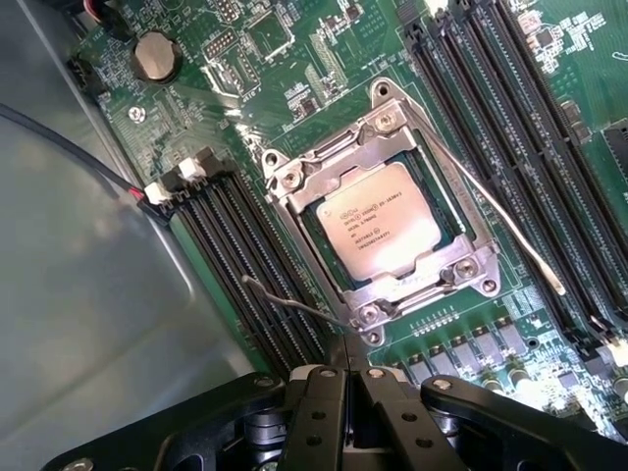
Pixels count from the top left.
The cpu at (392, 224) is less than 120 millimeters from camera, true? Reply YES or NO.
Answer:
NO
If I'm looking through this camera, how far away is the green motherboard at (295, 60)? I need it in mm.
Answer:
165
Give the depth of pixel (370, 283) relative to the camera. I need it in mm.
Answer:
169
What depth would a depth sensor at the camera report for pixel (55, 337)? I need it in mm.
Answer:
118
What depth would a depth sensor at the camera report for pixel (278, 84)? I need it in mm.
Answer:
168
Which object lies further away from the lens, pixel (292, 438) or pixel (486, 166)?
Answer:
pixel (486, 166)
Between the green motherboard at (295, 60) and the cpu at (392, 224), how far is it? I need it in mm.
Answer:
81
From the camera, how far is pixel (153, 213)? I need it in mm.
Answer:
179
